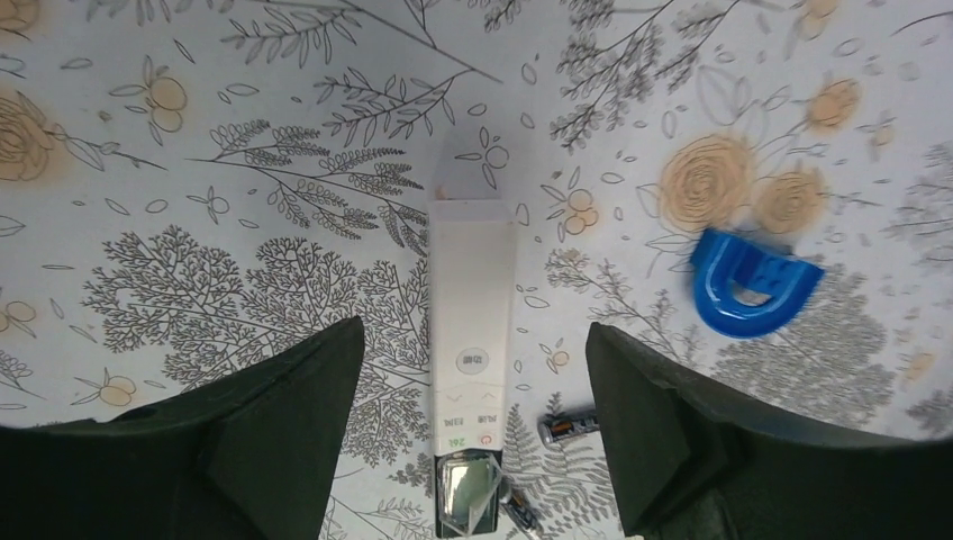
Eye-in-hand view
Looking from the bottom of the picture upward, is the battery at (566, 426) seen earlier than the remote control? yes
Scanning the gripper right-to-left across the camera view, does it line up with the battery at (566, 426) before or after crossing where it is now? before
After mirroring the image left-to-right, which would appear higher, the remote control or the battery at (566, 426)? the remote control
